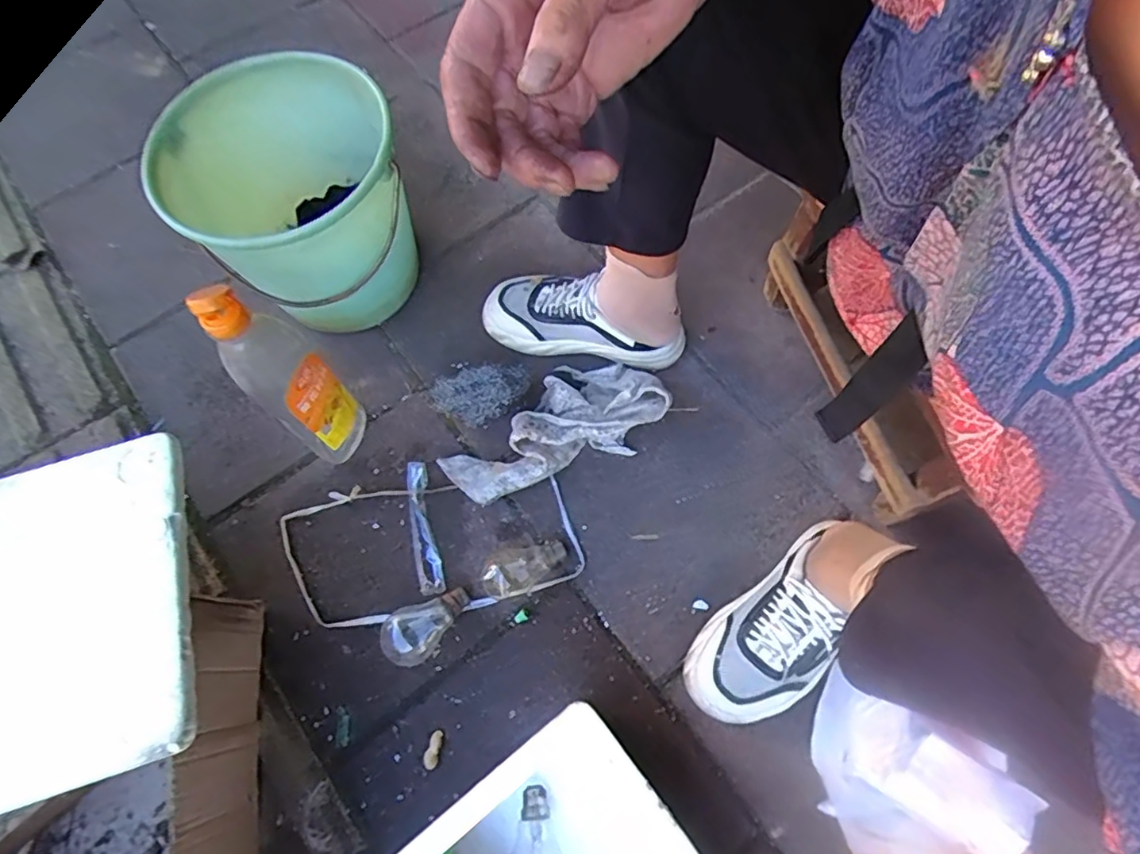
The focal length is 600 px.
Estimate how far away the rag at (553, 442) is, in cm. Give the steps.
Edge pixels: (437, 464), (666, 388)
Real size: about 28.0 cm
Size in the image = sqrt((666 - 437)^2 + (464 - 388)^2) = 241 px
Distance = focal length * real size / size in the image = 600 * 28.0 / 241 = 69.7 cm
